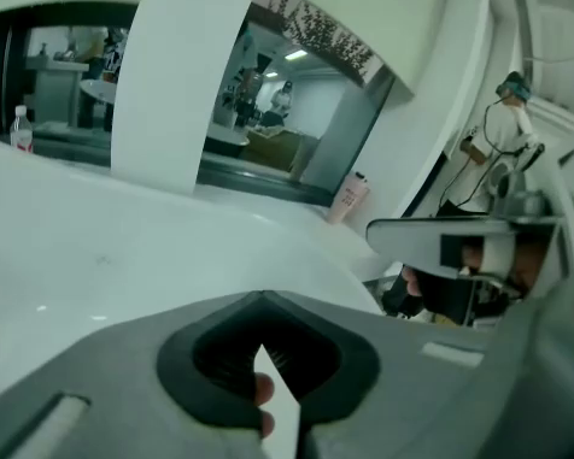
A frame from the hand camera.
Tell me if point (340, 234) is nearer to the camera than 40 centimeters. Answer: no
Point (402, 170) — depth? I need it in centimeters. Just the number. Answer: 75.9
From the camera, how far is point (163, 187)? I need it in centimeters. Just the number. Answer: 36.6
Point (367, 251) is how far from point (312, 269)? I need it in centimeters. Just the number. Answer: 46.0
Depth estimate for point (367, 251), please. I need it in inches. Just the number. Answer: 33.1
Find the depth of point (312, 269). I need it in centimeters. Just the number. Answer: 49.6
